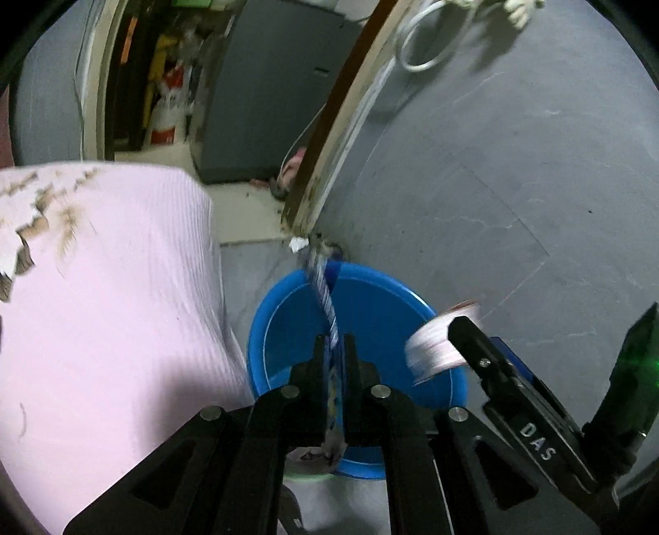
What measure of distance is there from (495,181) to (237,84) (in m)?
0.870

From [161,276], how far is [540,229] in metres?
0.605

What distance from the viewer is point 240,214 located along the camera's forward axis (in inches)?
37.18

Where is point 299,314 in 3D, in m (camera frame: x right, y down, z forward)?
(-0.042, 0.050, 0.334)

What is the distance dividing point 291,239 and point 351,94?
1.867 ft

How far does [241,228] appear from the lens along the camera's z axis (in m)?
0.904

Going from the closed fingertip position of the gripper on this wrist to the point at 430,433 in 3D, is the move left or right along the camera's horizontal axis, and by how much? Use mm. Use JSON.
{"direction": "right", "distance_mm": 30}

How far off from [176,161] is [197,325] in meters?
1.271

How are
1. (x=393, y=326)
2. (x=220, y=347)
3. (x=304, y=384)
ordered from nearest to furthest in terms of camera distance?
(x=304, y=384), (x=220, y=347), (x=393, y=326)

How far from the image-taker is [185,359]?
4.38 inches

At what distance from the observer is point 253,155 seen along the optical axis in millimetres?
956

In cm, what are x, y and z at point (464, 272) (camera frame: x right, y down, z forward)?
(32.9, -1.2, 56.2)

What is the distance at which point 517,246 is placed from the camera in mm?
439

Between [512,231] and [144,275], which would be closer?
[144,275]

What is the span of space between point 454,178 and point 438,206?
0.088 meters

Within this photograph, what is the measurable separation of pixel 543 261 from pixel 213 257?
0.583 m

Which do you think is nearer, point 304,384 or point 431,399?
point 304,384

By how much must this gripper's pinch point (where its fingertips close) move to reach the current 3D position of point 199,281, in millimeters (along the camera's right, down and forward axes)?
(-91, -32, 30)

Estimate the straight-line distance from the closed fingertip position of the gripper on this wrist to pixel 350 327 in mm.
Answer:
278

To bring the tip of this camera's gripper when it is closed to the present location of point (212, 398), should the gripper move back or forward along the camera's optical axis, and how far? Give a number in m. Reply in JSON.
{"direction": "back", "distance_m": 0.021}

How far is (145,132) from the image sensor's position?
0.937 m

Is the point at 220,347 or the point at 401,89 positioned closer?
the point at 220,347

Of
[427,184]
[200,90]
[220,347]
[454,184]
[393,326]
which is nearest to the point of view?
[220,347]

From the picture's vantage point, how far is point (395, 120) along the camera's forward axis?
64.2 centimetres

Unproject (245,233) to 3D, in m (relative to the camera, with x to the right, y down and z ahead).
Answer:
(-0.319, -0.165, 0.896)

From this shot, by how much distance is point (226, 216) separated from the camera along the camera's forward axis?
910mm

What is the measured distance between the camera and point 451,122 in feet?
1.642
